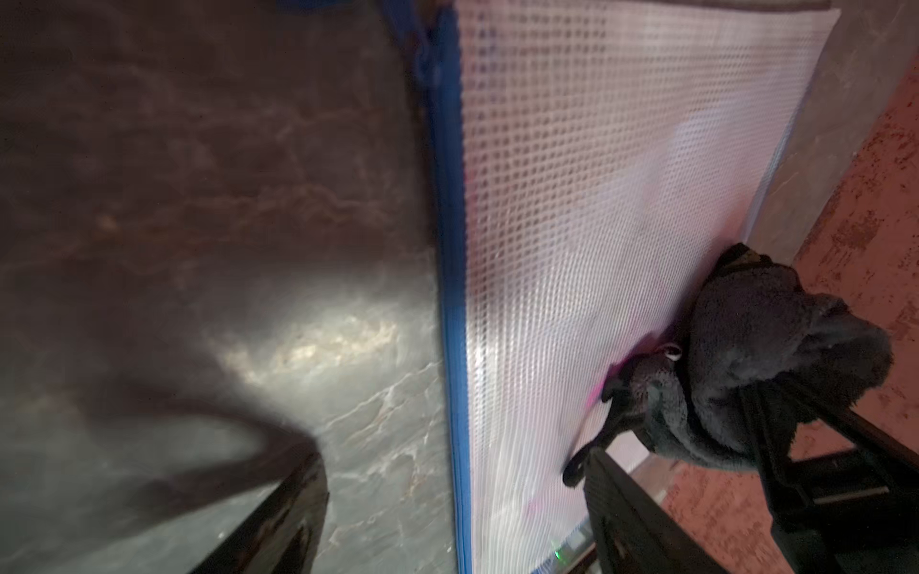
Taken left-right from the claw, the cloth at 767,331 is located 17.0 centimeters right.
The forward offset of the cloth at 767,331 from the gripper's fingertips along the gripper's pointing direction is 8.3 centimeters.
